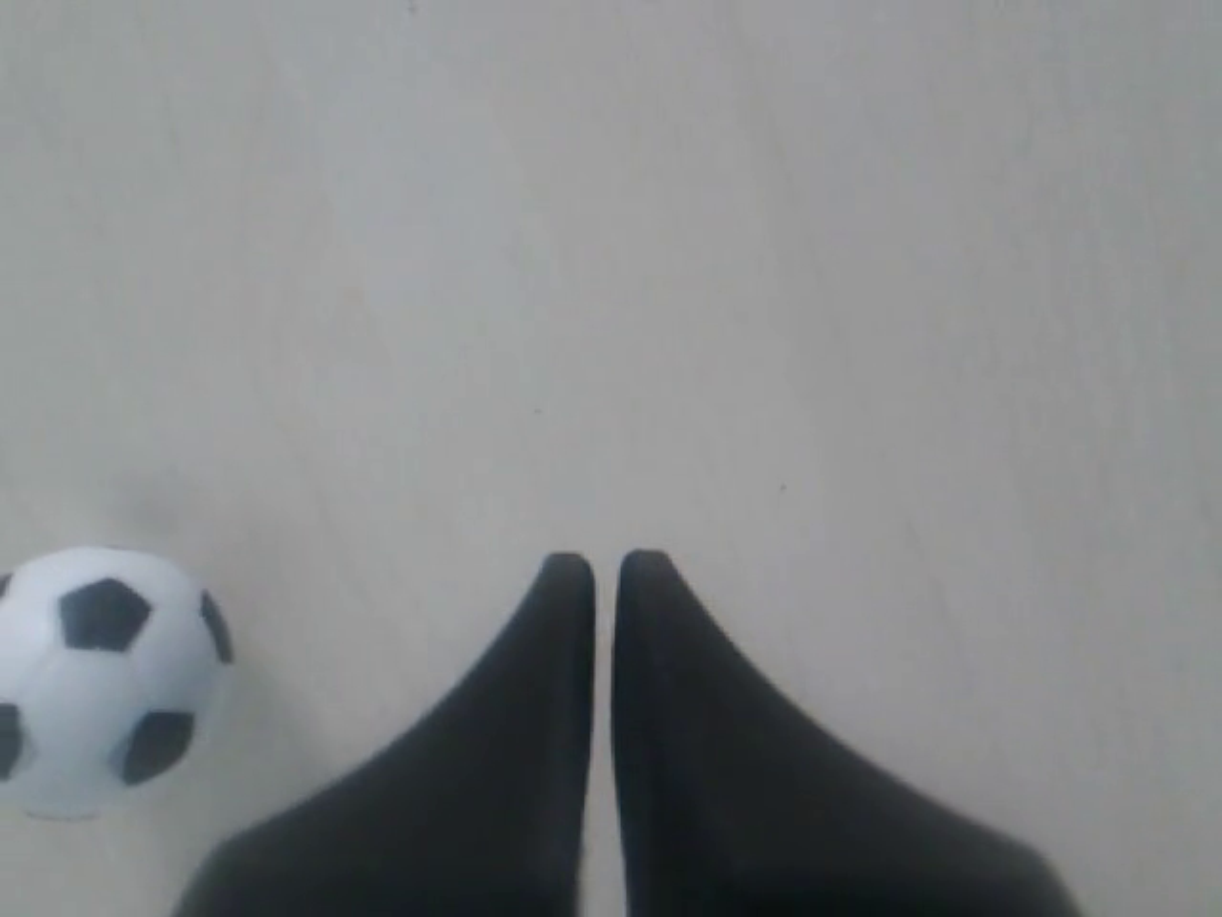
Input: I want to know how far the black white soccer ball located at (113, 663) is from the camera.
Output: 11.4cm
